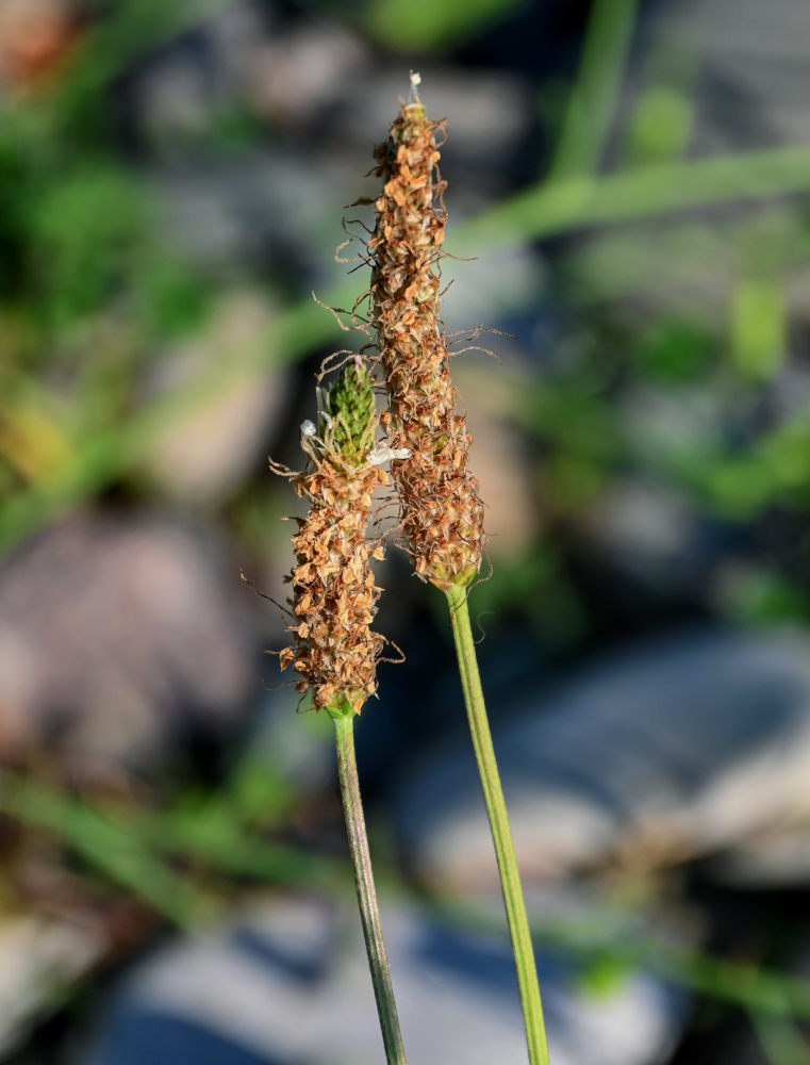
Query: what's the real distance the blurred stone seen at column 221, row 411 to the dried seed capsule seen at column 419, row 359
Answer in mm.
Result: 213
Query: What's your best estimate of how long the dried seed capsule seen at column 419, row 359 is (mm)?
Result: 36
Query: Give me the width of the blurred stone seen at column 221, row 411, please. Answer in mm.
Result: 24
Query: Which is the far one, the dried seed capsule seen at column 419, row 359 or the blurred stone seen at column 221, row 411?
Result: blurred stone
